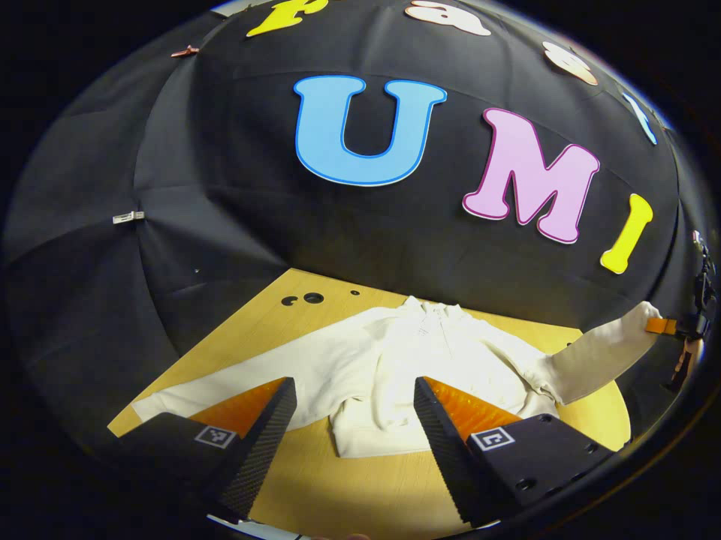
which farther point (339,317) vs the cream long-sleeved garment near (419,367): Point (339,317)
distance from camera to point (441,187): 0.49 m
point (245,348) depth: 0.42 m
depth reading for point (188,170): 0.53 m
